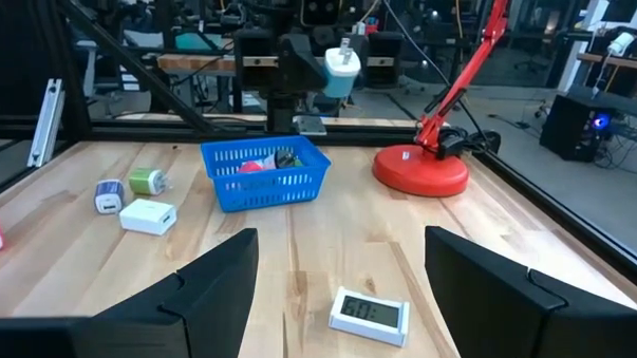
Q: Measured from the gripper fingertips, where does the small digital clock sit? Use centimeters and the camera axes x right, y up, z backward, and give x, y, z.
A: (3.5, -8.8, -17.1)
